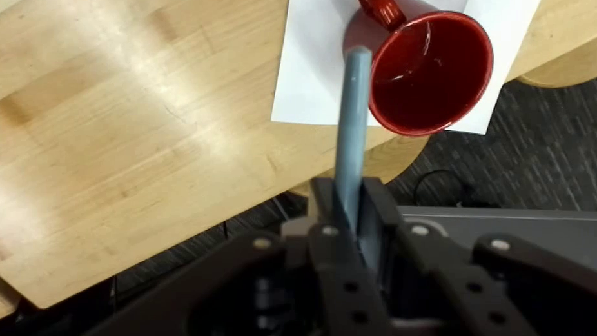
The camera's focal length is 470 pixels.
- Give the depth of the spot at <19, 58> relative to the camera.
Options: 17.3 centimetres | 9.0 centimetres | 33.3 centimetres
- 33.3 centimetres
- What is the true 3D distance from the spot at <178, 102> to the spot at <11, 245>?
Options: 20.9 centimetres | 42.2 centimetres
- 20.9 centimetres
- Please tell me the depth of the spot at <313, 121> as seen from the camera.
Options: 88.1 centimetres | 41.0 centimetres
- 41.0 centimetres
